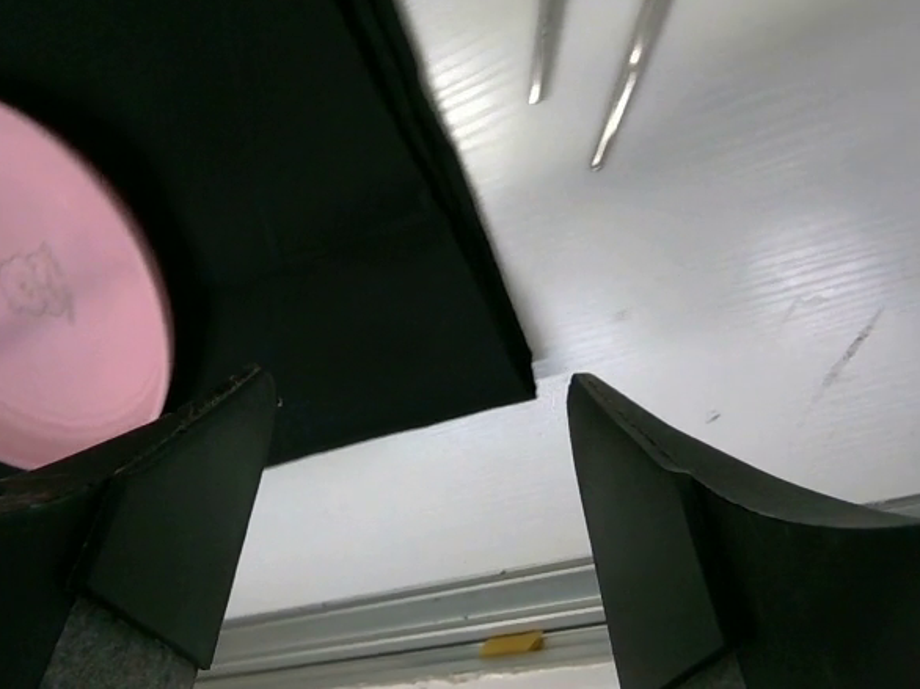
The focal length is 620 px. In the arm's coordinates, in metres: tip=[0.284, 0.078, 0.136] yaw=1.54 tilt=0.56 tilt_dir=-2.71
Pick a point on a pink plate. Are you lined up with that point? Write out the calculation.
Pink plate: at (49, 313)
Going straight down, the gripper lands at: (508, 251)
Gap right in the image ≈ -0.240 m
Gap up in the image ≈ -0.048 m
Image right, in the arm's axes = (cos(yaw), sin(yaw)) = (cos(1.54), sin(1.54)) = (0.031, 1.000)
Image up, in the arm's axes = (-sin(yaw), cos(yaw)) = (-1.000, 0.031)
Move = gap right × image right + gap up × image up = -0.240 × (0.031, 1.000) + (-0.048) × (-1.000, 0.031) = (0.041, -0.241) m
Target = tip + move = (0.284, 0.078) + (0.041, -0.241) = (0.325, -0.163) m
Distance to move = √(0.041² + (-0.241)²) = 0.244 m
Lined up (within 0.02 m)? 0.244 ≥ 0.02, so no
